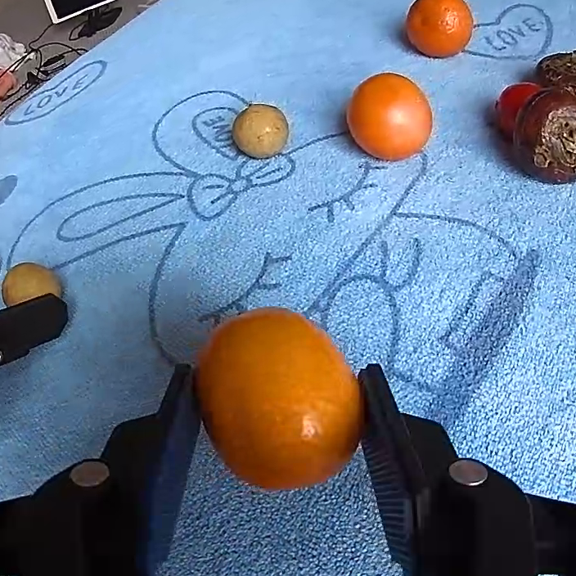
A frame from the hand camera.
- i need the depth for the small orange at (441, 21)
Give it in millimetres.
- The small orange at (441, 21) sits about 244 mm away.
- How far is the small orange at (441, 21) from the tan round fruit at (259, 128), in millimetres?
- Close to 123 mm.
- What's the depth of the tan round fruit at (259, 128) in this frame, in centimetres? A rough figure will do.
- Around 22 cm.
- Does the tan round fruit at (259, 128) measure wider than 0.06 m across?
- No
